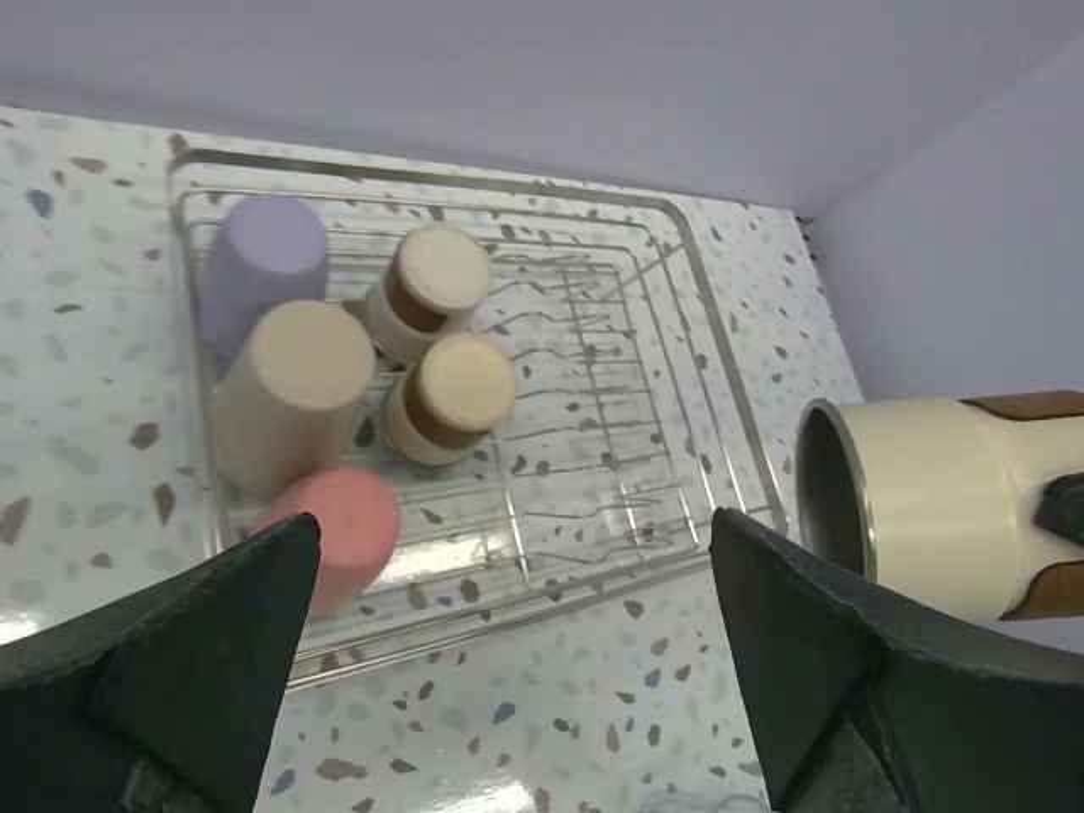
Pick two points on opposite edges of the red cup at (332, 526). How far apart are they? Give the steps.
Real size ≈ 6.4 cm
Edge pixels: (300, 481), (372, 582)
Apparent size = sqrt((372 - 300)^2 + (582 - 481)^2) = 124 px
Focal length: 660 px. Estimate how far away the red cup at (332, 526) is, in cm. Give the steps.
Distance = focal length * real size / apparent size = 660 * 6.4 / 124 = 34.1 cm
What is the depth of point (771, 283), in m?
0.802
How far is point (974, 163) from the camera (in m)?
0.748
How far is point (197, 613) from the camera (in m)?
0.095
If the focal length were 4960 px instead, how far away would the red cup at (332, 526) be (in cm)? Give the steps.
Distance = focal length * real size / apparent size = 4960 * 6.4 / 124 = 256.0 cm
